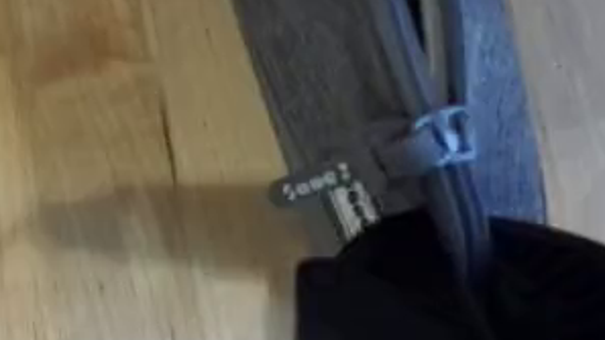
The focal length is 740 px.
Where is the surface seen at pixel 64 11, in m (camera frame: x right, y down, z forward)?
(-0.091, -0.060, 0.281)

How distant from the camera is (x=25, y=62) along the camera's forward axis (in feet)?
0.914

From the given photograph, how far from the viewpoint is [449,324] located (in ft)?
0.453

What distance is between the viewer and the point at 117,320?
26.4 centimetres

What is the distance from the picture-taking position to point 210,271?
0.267 meters

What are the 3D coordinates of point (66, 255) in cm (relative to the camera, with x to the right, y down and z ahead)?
(-8.6, 3.1, 26.8)

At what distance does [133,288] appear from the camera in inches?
10.48

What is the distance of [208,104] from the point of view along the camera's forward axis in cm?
27.6

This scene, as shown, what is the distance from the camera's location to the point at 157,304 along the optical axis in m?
0.265

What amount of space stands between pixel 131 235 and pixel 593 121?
0.174 meters

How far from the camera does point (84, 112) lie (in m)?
0.275

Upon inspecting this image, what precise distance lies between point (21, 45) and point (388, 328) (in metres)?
0.202

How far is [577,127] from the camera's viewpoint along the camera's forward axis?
0.274 metres

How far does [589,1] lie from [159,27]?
0.161m

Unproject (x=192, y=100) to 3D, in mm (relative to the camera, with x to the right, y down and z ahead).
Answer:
(-41, -26, 276)

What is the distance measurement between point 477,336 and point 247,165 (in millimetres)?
150

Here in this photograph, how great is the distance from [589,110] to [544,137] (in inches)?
0.75

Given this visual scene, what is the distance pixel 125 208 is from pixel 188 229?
0.97 inches
